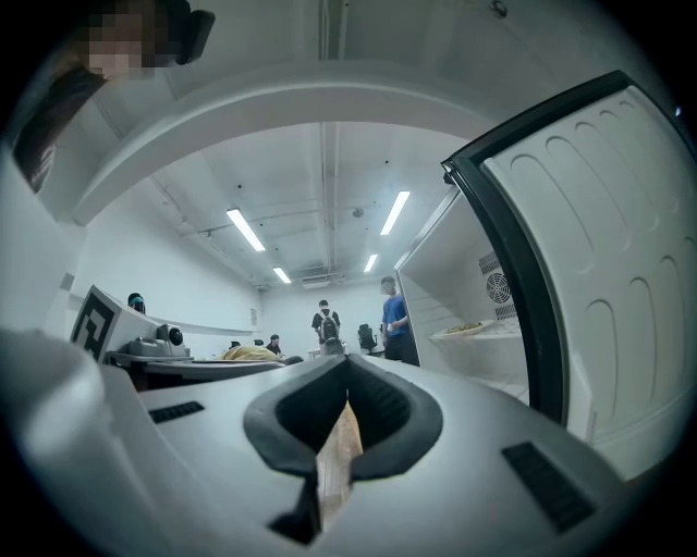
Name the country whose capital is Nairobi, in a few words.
Kenya, in East Africa
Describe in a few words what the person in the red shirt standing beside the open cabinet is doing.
Standing, but the shirt is blue.
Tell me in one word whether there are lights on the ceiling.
Yes
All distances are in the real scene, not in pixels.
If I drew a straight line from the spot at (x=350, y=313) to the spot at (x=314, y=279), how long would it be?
165 cm
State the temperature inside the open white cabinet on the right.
The photo can't show how warm or cold the inside of the cabinet is.
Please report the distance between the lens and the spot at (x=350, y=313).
509 cm
